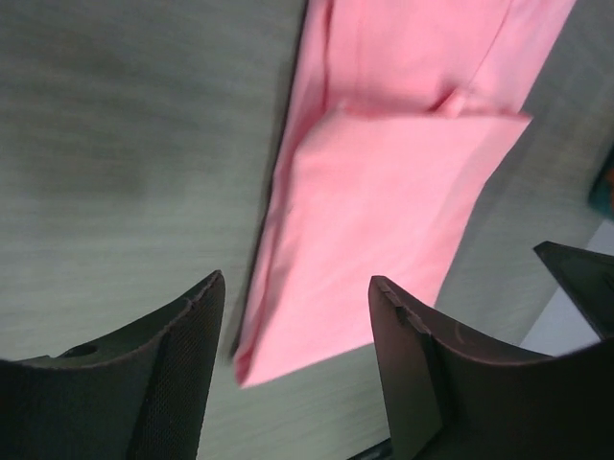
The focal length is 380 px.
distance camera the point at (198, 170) ~6.8 in.
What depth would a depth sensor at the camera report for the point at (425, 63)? ~8.0 in.
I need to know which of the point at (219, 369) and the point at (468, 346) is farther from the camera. The point at (219, 369).
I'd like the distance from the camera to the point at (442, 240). ~12.1 in.
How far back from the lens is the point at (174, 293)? ~7.8 in.
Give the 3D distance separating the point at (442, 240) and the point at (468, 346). ~9.7 in.
